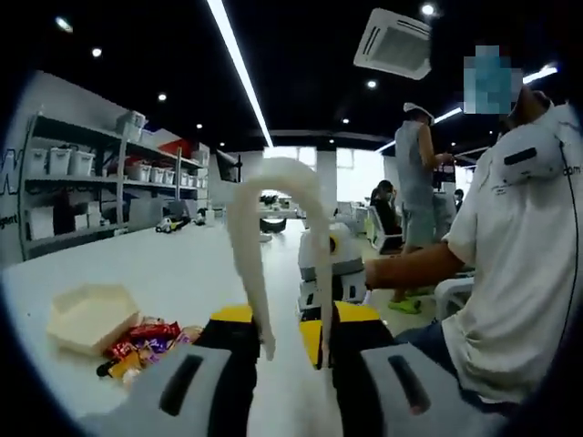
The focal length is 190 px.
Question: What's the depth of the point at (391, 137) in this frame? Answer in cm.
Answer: ~471 centimeters

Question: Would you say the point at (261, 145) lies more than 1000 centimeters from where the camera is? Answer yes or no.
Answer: No

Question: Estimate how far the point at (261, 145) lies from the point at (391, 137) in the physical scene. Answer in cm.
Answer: ~387 centimeters

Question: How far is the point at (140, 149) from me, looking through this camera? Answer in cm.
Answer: ~206 centimeters

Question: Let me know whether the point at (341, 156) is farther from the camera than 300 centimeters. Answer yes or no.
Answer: Yes

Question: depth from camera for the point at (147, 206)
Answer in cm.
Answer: ~175 centimeters

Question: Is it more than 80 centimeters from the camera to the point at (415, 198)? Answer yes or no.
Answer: Yes

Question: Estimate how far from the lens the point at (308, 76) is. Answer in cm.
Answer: ~250 centimeters

